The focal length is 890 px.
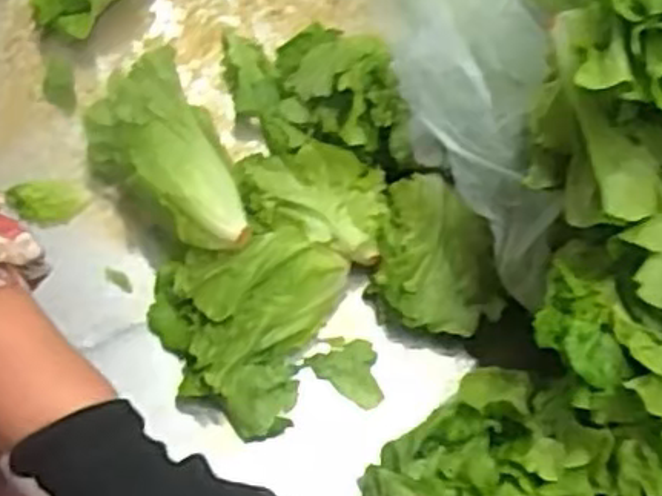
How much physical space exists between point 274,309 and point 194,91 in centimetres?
18.0

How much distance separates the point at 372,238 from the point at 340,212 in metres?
0.03

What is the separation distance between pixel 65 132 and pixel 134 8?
11.4cm

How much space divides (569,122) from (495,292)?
14.4 cm

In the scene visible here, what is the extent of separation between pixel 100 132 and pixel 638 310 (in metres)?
0.32

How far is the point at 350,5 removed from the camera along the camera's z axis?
0.64 m

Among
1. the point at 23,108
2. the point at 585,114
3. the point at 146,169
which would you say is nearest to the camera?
the point at 585,114

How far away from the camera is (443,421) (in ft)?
1.65

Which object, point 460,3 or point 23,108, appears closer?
point 460,3

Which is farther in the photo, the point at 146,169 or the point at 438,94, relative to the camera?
the point at 146,169

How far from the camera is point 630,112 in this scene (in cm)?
40.9

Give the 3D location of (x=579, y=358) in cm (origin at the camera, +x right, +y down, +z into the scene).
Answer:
(11.2, 4.9, 42.4)

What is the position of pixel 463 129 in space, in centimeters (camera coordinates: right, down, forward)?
(6.9, -6.3, 47.5)

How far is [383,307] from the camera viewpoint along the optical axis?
0.55 metres

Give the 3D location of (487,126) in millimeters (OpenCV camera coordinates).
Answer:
(82, -64, 471)

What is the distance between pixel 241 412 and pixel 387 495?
0.341ft

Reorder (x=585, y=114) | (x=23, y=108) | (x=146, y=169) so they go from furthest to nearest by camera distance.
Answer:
1. (x=23, y=108)
2. (x=146, y=169)
3. (x=585, y=114)

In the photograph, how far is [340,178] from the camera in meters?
0.55

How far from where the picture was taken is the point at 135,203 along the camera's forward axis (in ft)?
1.85

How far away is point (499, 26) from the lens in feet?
1.57

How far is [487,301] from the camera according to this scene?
0.54 meters

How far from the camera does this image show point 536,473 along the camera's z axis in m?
0.46

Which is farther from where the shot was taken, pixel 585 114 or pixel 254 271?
pixel 254 271
